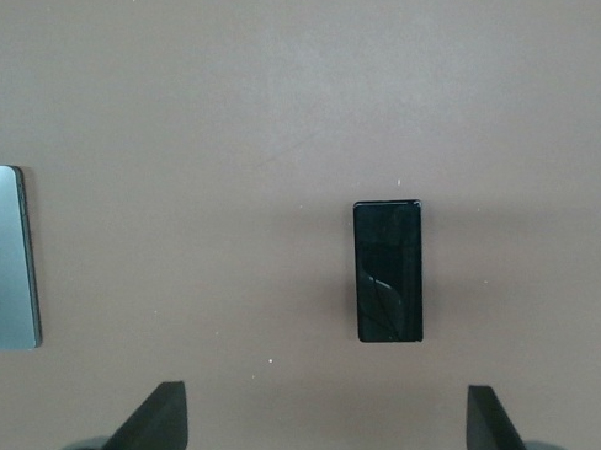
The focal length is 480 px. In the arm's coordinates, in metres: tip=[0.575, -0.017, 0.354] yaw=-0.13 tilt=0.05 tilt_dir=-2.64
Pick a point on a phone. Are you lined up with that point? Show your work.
Phone: pixel (388, 226)
Where the gripper would land: (362, 231)
Offset right in the image: about 0.028 m
Offset up in the image: about 0.006 m
Image right, in the arm's axes = (cos(yaw), sin(yaw)) = (cos(-0.13), sin(-0.13)) = (0.992, -0.130)
Image up, in the arm's axes = (-sin(yaw), cos(yaw)) = (0.130, 0.992)
Move = offset right * image right + offset up * image up = 0.028 * (0.992, -0.130) + 0.006 * (0.130, 0.992) = (0.029, 0.002) m
Target = tip + move = (0.575, -0.017) + (0.029, 0.002) = (0.604, -0.015) m
Distance to move = sqrt(0.029^2 + 0.002^2) = 0.029 m
Lined up (within 0.02 m)? 0.029 >= 0.02, so no
